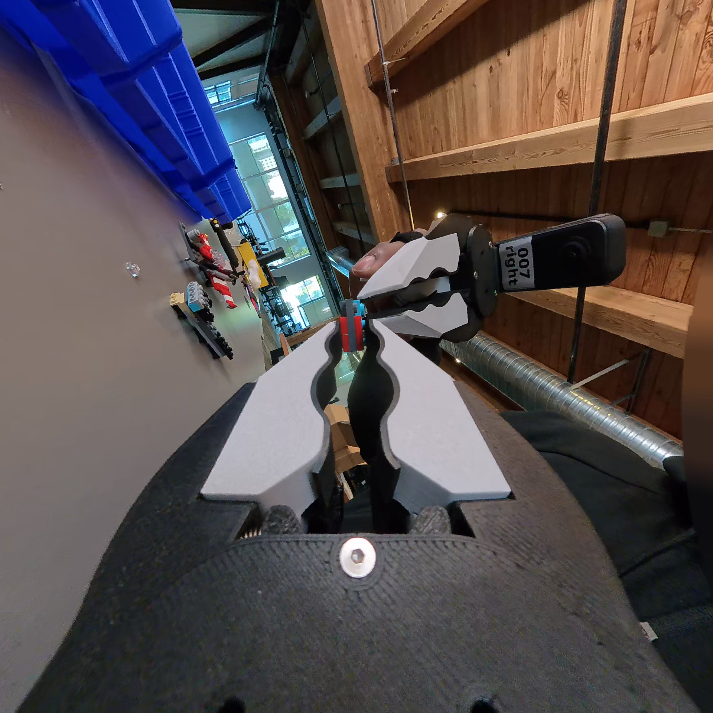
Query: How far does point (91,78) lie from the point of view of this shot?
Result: 249 mm
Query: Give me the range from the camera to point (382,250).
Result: 197 mm
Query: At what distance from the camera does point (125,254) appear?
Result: 217 mm
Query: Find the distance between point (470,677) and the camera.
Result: 39 mm
